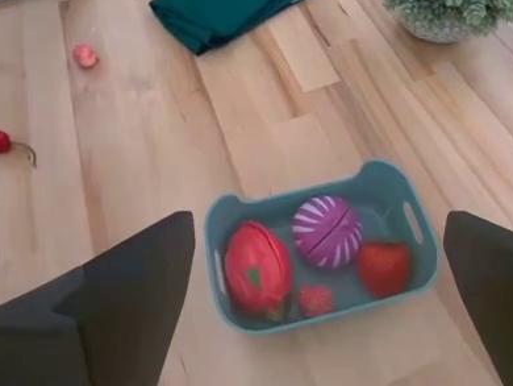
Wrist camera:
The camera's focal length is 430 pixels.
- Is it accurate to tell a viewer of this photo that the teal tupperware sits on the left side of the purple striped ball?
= no
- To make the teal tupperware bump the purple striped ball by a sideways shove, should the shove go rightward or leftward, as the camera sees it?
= leftward
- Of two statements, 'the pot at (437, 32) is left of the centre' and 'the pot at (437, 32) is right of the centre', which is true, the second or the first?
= the second
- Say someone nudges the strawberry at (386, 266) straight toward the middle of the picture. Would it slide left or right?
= left
